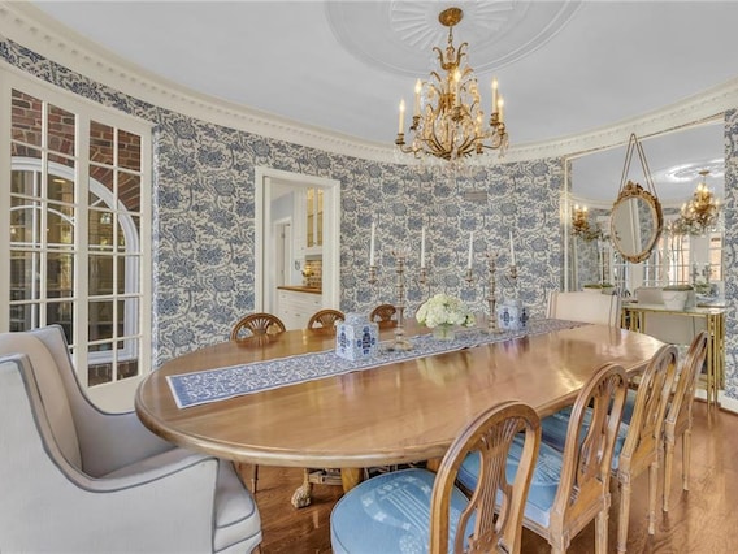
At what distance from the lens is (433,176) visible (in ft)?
15.3

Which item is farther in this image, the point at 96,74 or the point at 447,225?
the point at 447,225

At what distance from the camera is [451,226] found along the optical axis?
15.4 feet

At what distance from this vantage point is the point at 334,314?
8.43ft

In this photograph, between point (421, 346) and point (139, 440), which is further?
point (421, 346)

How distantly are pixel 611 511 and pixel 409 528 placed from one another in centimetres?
142

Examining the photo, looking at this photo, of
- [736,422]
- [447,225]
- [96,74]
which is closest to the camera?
[96,74]

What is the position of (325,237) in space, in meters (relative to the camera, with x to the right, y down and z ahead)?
(-0.48, -0.43, 4.06)

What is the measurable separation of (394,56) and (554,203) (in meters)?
2.60

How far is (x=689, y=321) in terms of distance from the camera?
354 centimetres

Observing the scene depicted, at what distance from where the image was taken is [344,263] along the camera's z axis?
4082 millimetres

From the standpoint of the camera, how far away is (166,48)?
7.62 ft

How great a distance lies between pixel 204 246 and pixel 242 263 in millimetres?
364

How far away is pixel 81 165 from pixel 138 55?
0.84 metres

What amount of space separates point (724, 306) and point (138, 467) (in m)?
4.32

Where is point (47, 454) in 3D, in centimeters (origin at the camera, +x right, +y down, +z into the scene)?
(-75, 41, 84)

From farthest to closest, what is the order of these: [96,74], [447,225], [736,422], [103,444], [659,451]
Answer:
1. [447,225]
2. [736,422]
3. [96,74]
4. [659,451]
5. [103,444]

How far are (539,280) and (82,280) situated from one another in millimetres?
4237

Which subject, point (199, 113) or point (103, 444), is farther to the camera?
point (199, 113)

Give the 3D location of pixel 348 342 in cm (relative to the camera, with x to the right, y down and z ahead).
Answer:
(-9, 29, 163)

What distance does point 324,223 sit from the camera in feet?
13.4

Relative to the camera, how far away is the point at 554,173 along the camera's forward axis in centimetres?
414

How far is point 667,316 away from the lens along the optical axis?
363 cm
